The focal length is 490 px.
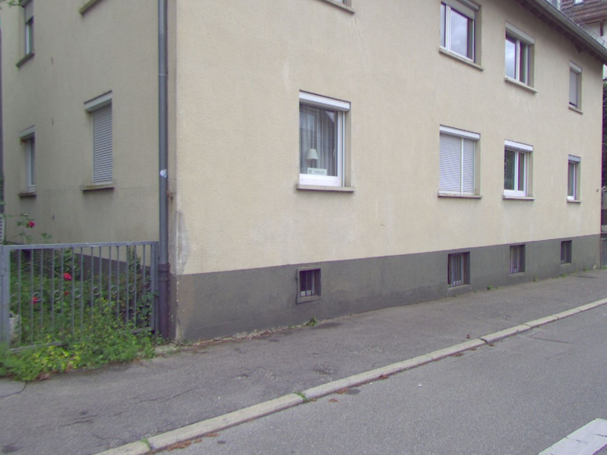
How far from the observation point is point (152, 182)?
638cm

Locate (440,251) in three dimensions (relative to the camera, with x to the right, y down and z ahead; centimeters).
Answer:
(280, 48, 1006)

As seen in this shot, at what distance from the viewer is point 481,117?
11.2m

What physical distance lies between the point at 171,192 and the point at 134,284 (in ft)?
4.03

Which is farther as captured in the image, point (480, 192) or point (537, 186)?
point (537, 186)

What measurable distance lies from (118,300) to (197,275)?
1.01 m

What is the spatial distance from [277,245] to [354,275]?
1.78m

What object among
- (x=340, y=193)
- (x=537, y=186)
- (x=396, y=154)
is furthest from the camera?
(x=537, y=186)

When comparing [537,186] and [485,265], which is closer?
[485,265]

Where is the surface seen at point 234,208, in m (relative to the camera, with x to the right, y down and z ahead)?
(-0.92, -0.24, 6.50)

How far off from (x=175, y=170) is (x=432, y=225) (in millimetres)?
5747

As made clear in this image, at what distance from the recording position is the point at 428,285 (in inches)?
385

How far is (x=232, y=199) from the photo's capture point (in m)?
6.47

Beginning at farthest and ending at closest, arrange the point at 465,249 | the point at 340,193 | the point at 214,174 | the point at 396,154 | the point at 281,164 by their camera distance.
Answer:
the point at 465,249 > the point at 396,154 > the point at 340,193 > the point at 281,164 > the point at 214,174

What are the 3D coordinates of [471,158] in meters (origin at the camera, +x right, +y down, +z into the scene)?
(3.81, -1.50, 11.14)

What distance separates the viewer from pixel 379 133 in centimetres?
857

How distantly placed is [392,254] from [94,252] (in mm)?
5111

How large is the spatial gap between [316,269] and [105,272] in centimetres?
312

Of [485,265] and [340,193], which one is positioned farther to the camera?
[485,265]

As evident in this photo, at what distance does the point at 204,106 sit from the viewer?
6133 mm

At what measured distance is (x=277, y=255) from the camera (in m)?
7.04

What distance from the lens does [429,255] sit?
9766 millimetres

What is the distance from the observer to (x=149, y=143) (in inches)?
253
